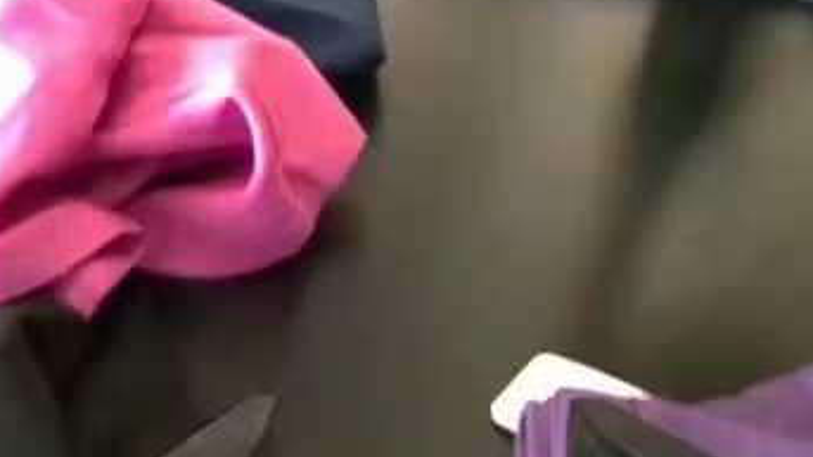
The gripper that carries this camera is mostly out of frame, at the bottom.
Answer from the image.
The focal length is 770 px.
How do I reposition the tool tip sideways and up or down so it's aimed at the magenta towel located at [60, 131]?
a. right 10.7 centimeters, down 2.4 centimeters b. left 10.7 centimeters, down 2.4 centimeters c. right 10.7 centimeters, up 2.4 centimeters d. left 10.7 centimeters, up 2.4 centimeters
d.
What forward advance puts the fingertips level with the magenta towel located at [60, 131]?
a. 26.7 centimeters b. 15.1 centimeters c. 47.3 centimeters
b.
